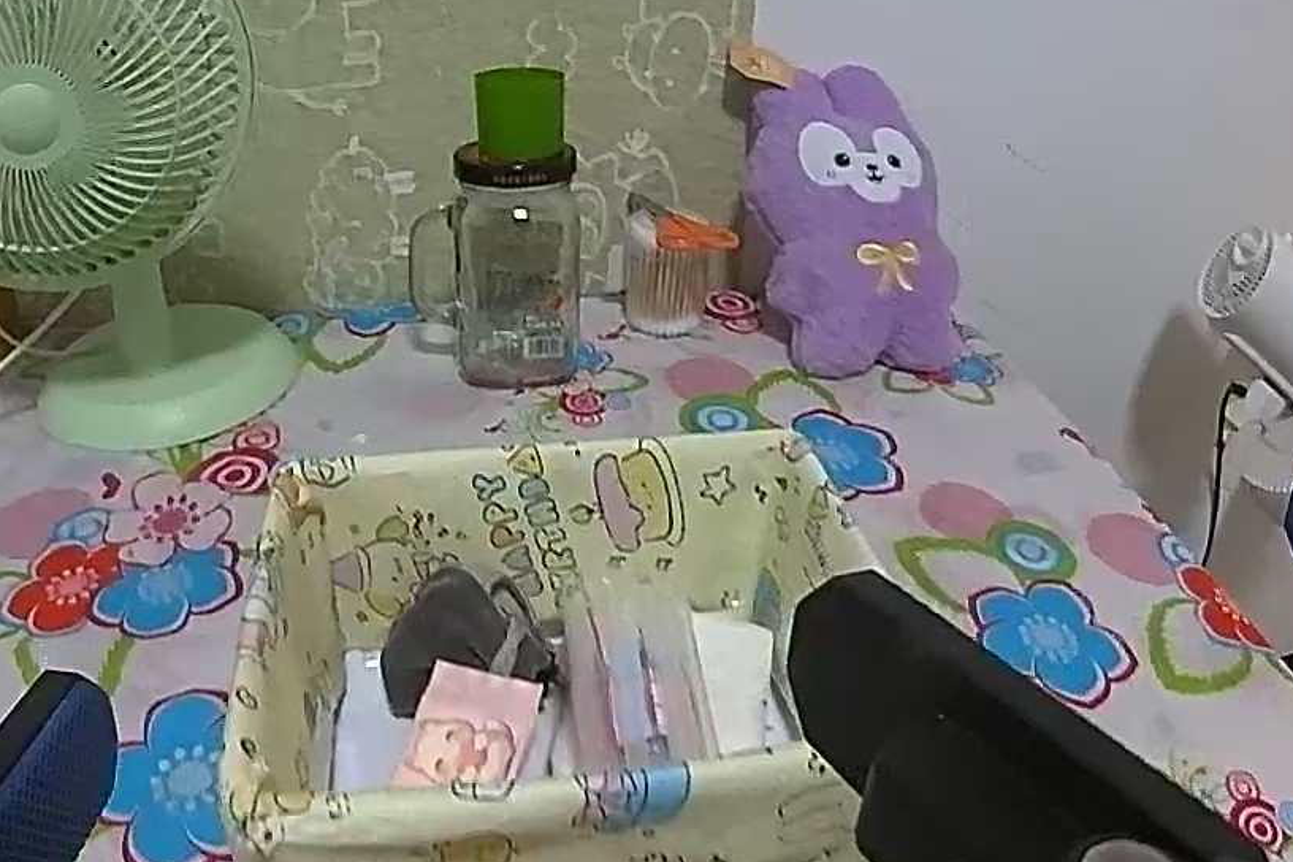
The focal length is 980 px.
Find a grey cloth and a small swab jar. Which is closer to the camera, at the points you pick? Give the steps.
Grey cloth: at (458, 644), depth ≈ 33.2 cm
Small swab jar: at (672, 279), depth ≈ 64.3 cm
Compare the depths: 33.2 < 64.3
Closer: grey cloth
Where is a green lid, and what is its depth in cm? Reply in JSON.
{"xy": [520, 114], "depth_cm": 53.3}
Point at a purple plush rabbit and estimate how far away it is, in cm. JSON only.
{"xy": [862, 232], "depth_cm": 59.0}
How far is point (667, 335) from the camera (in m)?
0.663
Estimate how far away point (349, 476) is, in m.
0.344
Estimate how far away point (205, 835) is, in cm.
31.3
